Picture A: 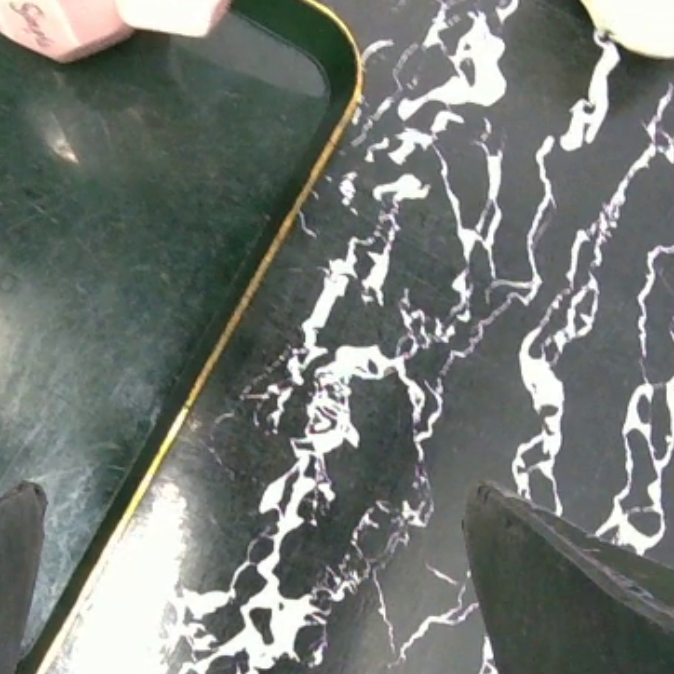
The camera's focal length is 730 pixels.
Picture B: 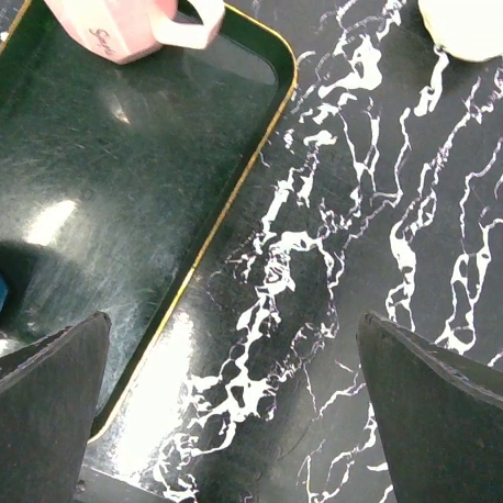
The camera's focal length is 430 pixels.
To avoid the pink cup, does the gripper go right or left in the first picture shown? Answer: right
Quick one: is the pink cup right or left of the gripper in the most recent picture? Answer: left
